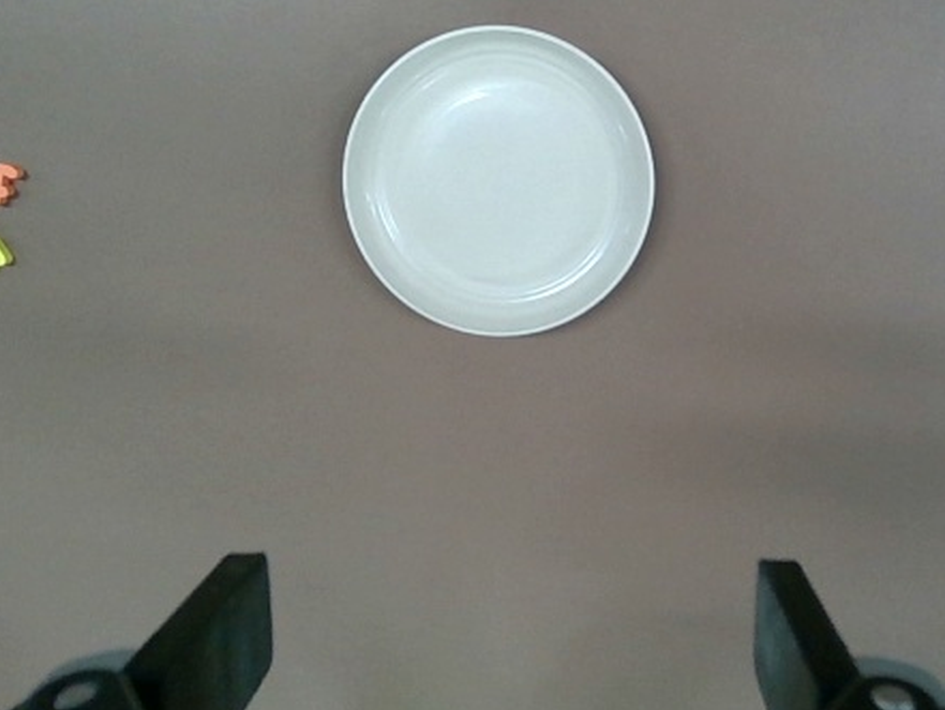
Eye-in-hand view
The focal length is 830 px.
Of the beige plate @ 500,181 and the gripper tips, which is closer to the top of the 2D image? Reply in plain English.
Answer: The beige plate @ 500,181 is nearer the top of the 2D image than the gripper tips.
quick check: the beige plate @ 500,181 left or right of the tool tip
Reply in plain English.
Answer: Going by the photo, left.
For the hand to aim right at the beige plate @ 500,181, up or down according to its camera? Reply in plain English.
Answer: Shift up, then it points at the beige plate @ 500,181.
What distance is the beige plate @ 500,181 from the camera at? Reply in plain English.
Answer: The beige plate @ 500,181 sits about 55.1 cm away.
